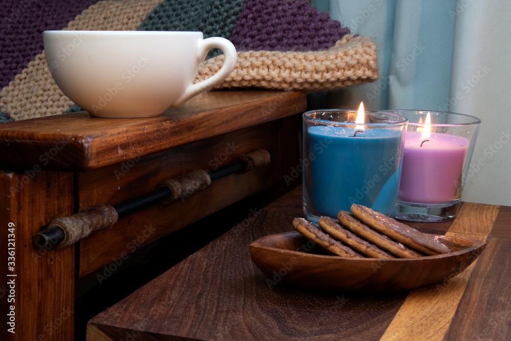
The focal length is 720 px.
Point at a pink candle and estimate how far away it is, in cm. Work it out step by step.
Location: (432, 167)
Opposite edges: (414, 202), (449, 135)
Apparent span = √((449 − 414)² + (202 − 135)²) = 76 px
True span ≈ 6.6 cm
Depth = focal length × true span / apparent span = 720 × 6.6 / 76 = 62.5 cm
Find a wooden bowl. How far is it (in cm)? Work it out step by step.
Location: (357, 269)
Opposite edges: (253, 260), (466, 267)
Apparent span = √((466 − 253)² + (267 − 260)²) = 213 px
True span ≈ 14.0 cm
Depth = focal length × true span / apparent span = 720 × 14.0 / 213 = 47.3 cm
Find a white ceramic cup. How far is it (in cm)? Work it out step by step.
Location: (132, 69)
Opposite edges: (49, 67), (233, 69)
Apparent span = √((233 − 49)² + (69 − 67)²) = 184 px
True span ≈ 13.7 cm
Depth = focal length × true span / apparent span = 720 × 13.7 / 184 = 53.6 cm
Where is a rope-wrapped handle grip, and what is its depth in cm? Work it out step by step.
Location: (163, 192)
Opposite edges: (32, 241), (269, 153)
Apparent span = √((269 − 32)² + (241 − 153)²) = 253 px
True span ≈ 19.5 cm
Depth = focal length × true span / apparent span = 720 × 19.5 / 253 = 55.5 cm
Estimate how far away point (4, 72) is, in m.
0.83
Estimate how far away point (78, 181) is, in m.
0.53
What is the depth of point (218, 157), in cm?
70.6
